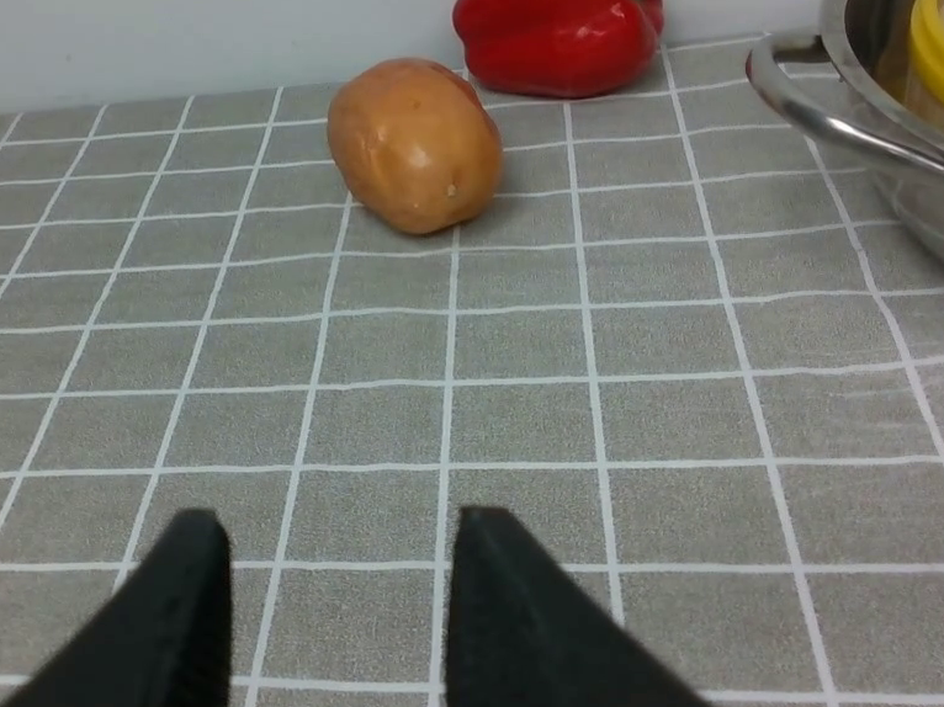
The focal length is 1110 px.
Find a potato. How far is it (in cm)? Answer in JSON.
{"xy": [414, 144], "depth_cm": 41.0}
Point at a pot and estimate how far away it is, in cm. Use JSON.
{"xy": [940, 190], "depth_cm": 32.8}
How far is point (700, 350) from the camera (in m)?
0.36
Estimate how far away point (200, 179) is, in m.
0.51
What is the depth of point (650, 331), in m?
0.38
